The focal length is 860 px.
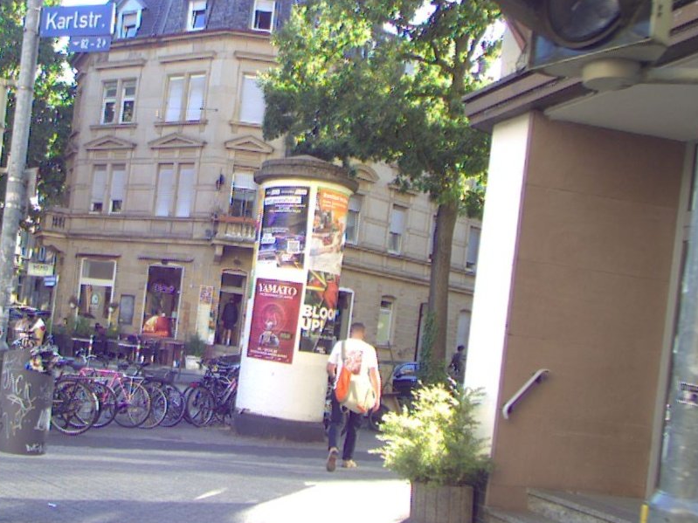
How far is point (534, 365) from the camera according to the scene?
7100 millimetres

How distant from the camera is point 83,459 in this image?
847 centimetres

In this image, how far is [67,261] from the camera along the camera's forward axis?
35.3 m

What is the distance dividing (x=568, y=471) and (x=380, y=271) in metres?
30.5

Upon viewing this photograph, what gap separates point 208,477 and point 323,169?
6202 millimetres

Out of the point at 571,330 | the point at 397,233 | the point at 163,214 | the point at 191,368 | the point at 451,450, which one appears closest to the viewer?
the point at 451,450

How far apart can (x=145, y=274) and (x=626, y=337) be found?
28.0 m

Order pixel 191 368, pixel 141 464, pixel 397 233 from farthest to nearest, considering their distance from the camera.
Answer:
pixel 397 233, pixel 191 368, pixel 141 464

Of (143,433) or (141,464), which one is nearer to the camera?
(141,464)

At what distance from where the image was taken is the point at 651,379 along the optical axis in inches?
293

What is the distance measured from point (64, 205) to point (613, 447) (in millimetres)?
32852

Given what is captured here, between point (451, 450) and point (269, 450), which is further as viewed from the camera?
point (269, 450)

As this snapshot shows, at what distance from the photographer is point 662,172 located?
7602 millimetres

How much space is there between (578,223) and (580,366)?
42.2 inches

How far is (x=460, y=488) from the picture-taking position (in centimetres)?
692

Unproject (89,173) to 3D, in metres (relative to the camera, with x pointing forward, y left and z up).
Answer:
(35.26, 10.84, 3.65)

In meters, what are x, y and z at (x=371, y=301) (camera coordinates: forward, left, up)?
(37.57, -0.82, -1.66)

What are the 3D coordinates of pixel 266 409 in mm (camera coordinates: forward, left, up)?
(13157, 1257, -2168)

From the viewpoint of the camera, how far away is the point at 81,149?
117 feet

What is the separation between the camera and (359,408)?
33.0ft

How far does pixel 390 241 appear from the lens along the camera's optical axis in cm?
3869

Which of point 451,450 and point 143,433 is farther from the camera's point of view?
point 143,433

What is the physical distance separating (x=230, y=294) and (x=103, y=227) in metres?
6.51
